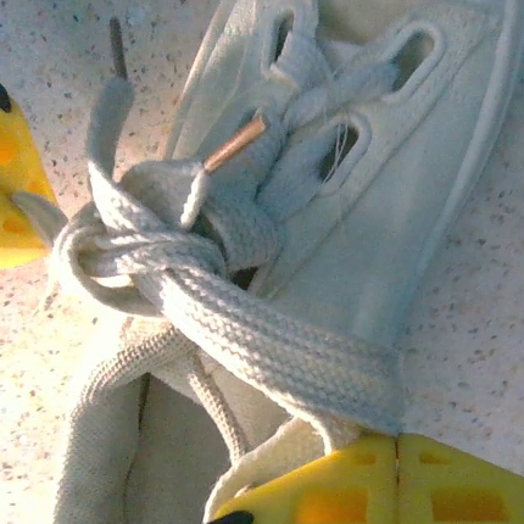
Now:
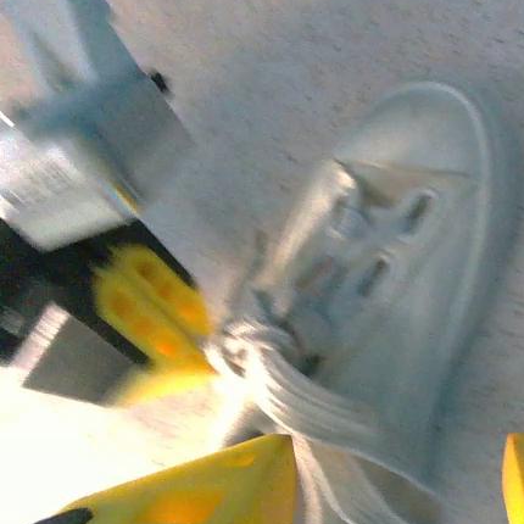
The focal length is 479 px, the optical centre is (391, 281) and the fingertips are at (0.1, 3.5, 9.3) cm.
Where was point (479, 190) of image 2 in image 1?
[499, 37]
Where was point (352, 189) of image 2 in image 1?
[304, 3]
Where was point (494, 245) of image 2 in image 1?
[497, 124]
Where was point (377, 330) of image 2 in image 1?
[337, 231]
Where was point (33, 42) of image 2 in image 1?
out of view
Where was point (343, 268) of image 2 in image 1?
[291, 132]
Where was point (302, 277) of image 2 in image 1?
[224, 136]
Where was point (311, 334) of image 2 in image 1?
[242, 232]
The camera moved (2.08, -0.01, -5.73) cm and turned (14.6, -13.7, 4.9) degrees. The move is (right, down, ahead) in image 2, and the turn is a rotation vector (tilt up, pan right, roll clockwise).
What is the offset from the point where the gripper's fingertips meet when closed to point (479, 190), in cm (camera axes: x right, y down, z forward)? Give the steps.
Match in image 1: (499, 37)
Lens distortion: small
With the camera's turn undone = (499, 37) rotated by (-14.6, 13.7, -4.9) degrees = (595, 151)
Shift in x = 595 − 479 = 116 px
Pixels from centre = 595 − 391 = 204 px
Depth = (focal length × move right − pixels from centre × move ahead) / shift = (479 × 2.08 − 204 × (-5.73)) / 116 = (996.32 − (-1168.92)) / 116 = 2165.24 / 116 = 18.7 cm
Right of the camera = (x − centre x) × depth / focal length = (479 − 391) × 18.7 / 479 = 3.4 cm
Down from the camera = (y − centre y) × depth / focal length = (190 − 281) × 18.7 / 479 = -3.6 cm
Offset = (right, down, depth) − fingertips = (3.4, -3.6, 18.7) − (0.1, 3.5, 9.3) = (3.3, -7.1, 9.4) cm
Would closing now pinch that exact spot? no
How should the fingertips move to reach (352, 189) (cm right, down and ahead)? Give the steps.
Match in image 1: (304, 3)
Lens distortion: small
With the camera's turn undone = (304, 3) rotated by (-14.6, 13.7, -4.9) degrees = (407, 154)
Shift in x = 407 − 352 = 55 px
Pixels from centre = 407 − 391 = 16 px
Depth = (focal length × move right − pixels from centre × move ahead) / shift = (479 × 2.08 − 16 × (-5.73)) / 55 = (996.32 − (-91.68)) / 55 = 1088 / 55 = 19.8 cm
Right of the camera = (x − centre x) × depth / focal length = (352 − 391) × 19.8 / 479 = -1.6 cm
Down from the camera = (y − centre y) × depth / focal length = (189 − 281) × 19.8 / 479 = -3.8 cm
Offset = (right, down, depth) − fingertips = (-1.6, -3.8, 19.8) − (0.1, 3.5, 9.3) = (-1.7, -7.3, 10.5) cm
Would closing now pinch that exact spot? no
